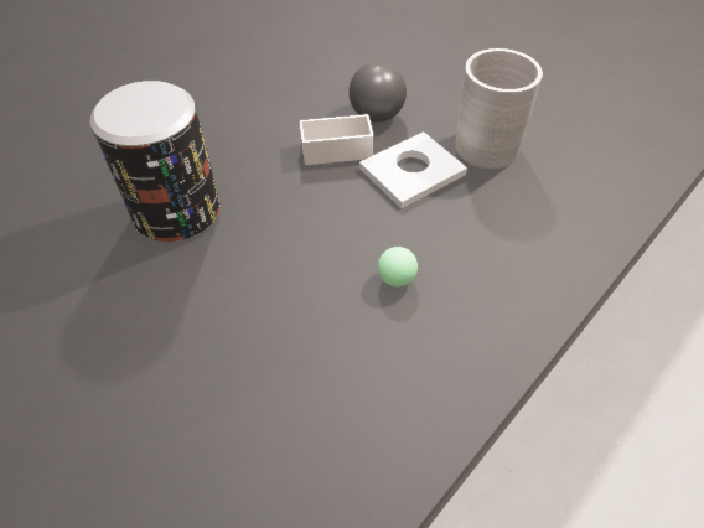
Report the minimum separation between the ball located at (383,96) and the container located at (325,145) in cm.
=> 0.7 centimeters
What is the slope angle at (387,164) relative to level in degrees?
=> 0°
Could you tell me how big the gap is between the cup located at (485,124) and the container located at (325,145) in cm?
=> 8.0 centimeters
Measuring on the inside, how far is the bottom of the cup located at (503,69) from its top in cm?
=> 8.0 centimeters
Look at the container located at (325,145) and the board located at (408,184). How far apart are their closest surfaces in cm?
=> 0.5 centimeters
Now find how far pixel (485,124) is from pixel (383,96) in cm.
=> 10.2 centimeters
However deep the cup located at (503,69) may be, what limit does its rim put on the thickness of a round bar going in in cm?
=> 5.8 centimeters
